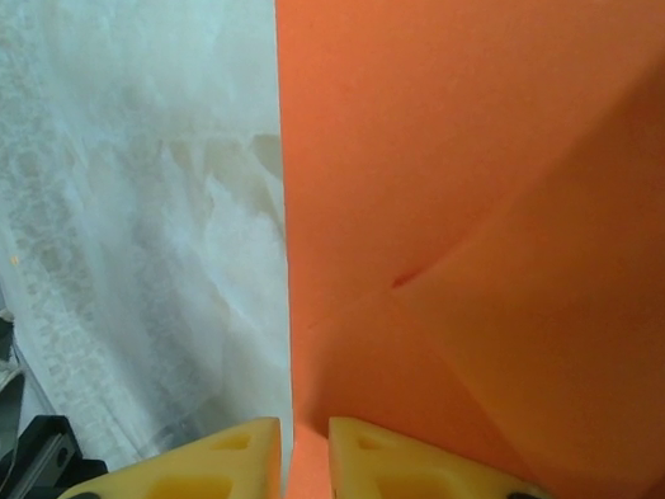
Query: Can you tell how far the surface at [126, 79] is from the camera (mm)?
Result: Depth: 126 mm.
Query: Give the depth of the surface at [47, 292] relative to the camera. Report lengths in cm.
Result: 29.5 cm, roughly.
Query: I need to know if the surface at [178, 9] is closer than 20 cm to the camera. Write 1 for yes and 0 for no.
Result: 1
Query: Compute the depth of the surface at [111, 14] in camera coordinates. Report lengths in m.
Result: 0.123 m, roughly.
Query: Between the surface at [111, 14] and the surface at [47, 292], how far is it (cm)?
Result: approx 22.6 cm
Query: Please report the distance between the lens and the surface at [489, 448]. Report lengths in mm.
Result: It's roughly 64 mm from the lens.
